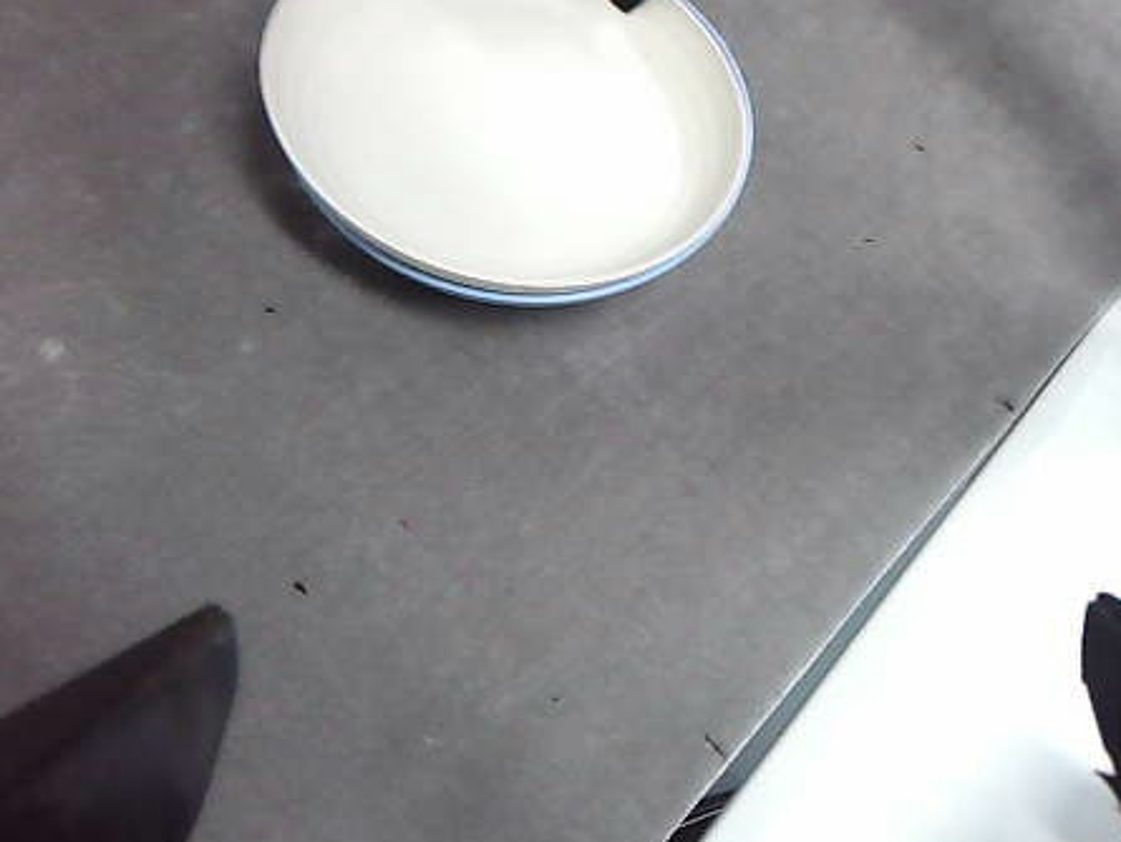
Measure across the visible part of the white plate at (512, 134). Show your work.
Actual size ≈ 21.7 cm
Edge pixels: (265, 30), (742, 183)
Apparent size = √((742 − 265)² + (183 − 30)²) = 501 px
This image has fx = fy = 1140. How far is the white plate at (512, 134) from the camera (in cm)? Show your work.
Distance from the camera = focal length × actual size ÷ apparent size = 1140 × 21.7 ÷ 501 = 49.4 cm
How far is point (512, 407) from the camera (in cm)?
47.0
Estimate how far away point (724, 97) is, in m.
0.55
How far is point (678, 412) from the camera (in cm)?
48.8
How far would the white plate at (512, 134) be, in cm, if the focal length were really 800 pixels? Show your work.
Distance from the camera = focal length × actual size ÷ apparent size = 800 × 21.7 ÷ 501 = 34.7 cm
